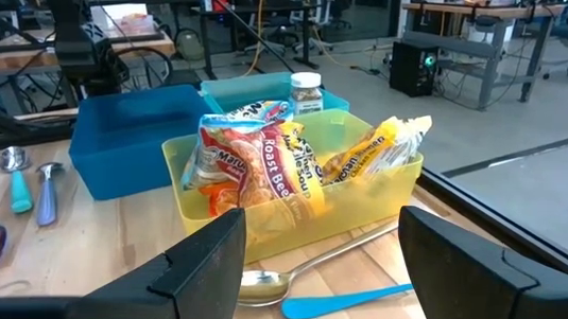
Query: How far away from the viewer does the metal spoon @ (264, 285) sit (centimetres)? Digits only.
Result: 28.3
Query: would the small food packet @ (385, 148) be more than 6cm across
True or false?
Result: false
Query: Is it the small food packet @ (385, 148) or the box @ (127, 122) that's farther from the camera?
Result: box
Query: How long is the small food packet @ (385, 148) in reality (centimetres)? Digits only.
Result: 11.4
